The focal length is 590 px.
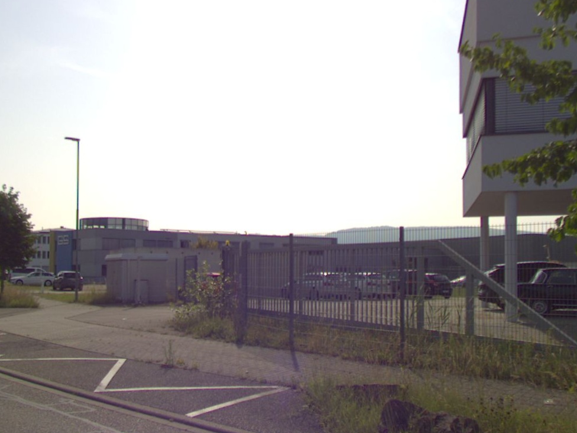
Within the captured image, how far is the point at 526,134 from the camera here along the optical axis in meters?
16.4

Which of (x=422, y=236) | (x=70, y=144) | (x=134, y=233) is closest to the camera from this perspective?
(x=422, y=236)

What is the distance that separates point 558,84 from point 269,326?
9.79m

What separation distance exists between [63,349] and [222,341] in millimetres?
3212

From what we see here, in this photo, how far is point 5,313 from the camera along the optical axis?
76.3ft

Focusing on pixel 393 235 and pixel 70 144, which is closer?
pixel 393 235

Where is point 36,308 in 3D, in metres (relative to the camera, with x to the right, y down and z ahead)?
(-10.73, 3.80, 24.09)

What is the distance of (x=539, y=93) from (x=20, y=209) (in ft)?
92.9

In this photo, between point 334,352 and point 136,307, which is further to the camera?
point 136,307

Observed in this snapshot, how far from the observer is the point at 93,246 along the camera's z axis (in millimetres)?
72199

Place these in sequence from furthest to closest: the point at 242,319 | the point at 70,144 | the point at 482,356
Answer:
the point at 70,144 > the point at 242,319 > the point at 482,356

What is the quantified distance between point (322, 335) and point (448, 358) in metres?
2.69

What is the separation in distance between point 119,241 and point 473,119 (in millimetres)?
60809

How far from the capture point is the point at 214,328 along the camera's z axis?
1280 centimetres

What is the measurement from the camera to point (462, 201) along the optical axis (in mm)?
23754

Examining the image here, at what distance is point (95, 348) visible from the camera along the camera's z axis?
1135cm

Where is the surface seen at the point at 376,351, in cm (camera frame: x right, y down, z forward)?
(142, 216, 975)

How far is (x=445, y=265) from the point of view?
9.03 meters

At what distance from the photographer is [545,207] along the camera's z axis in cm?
2004

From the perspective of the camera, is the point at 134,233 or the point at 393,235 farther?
the point at 134,233

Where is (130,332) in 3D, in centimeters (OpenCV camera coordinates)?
(-393, 279, 1418)

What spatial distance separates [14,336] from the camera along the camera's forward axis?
13.9m

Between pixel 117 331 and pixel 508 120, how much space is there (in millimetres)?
11764
